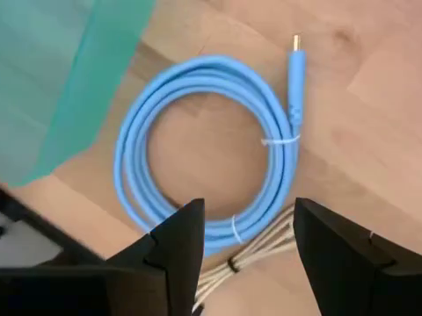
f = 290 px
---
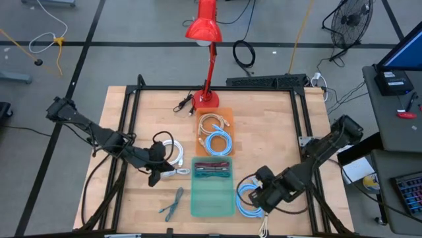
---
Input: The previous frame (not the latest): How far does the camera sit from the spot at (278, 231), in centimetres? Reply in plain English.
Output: 25.8 centimetres or so.
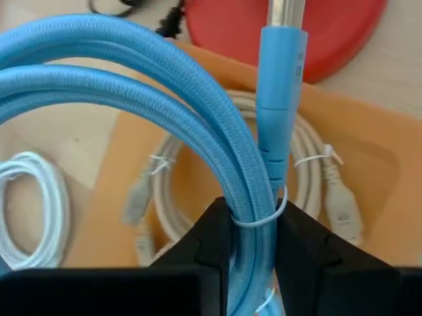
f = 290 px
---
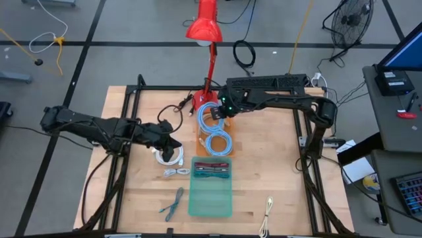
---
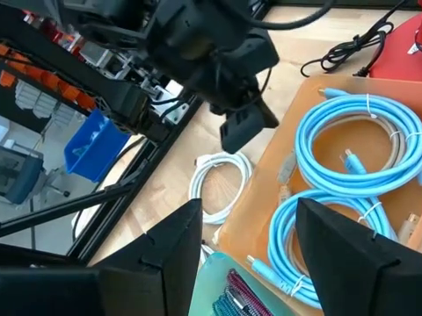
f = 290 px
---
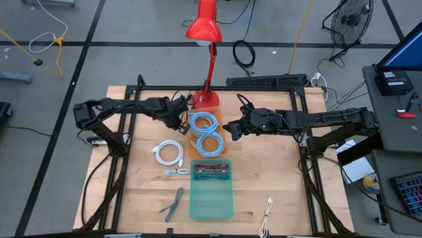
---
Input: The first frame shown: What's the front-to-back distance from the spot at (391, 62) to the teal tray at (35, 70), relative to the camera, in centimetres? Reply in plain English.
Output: Looks like 5.4 centimetres.
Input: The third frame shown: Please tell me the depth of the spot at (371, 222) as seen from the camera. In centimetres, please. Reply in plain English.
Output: It's 18.9 centimetres away.
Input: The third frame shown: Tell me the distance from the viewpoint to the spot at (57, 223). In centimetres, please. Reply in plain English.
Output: 29.6 centimetres, roughly.
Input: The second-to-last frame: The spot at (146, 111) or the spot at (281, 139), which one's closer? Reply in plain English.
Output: Should be the spot at (281, 139).
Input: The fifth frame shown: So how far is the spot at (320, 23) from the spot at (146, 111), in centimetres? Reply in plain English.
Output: Somewhere around 36.4 centimetres.
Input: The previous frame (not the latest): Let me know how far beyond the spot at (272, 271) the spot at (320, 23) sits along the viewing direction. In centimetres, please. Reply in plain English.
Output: Around 20.1 centimetres, I think.
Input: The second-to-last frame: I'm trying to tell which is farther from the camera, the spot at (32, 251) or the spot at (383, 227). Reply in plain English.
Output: The more distant is the spot at (32, 251).
